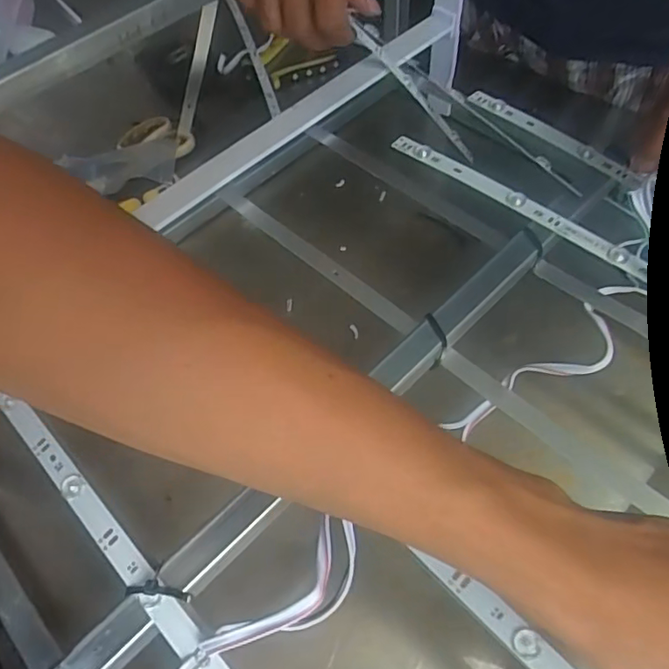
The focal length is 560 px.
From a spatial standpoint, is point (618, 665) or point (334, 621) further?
point (334, 621)

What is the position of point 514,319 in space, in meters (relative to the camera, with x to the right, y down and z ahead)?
(0.146, -0.012, 0.451)

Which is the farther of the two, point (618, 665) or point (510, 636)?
point (510, 636)

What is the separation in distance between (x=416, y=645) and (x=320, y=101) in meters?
0.414

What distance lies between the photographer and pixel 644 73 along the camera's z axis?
0.538 metres

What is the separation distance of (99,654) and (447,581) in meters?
0.168

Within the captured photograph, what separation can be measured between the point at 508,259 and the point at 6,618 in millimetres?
401

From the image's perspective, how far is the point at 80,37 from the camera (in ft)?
1.216

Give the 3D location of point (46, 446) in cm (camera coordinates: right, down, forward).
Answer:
(-16.7, 6.5, 32.2)

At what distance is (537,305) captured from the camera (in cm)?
44.2

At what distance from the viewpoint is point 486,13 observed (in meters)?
0.610

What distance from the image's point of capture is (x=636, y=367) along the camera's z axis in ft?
1.432

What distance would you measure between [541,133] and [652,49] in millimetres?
191

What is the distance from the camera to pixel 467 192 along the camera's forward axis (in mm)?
408

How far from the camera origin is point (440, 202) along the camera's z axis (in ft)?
1.394

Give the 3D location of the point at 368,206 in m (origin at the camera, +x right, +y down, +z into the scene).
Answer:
(0.034, -0.128, 0.553)

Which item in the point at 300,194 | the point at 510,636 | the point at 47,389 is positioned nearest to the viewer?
the point at 47,389

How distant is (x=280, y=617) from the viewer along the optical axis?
0.795ft

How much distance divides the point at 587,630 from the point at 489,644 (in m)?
0.186

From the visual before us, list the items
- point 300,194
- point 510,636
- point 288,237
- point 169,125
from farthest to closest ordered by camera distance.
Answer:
1. point 169,125
2. point 300,194
3. point 288,237
4. point 510,636

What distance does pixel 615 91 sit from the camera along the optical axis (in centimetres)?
57.0

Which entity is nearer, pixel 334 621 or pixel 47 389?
pixel 47 389

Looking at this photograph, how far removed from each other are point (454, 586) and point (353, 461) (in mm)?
131
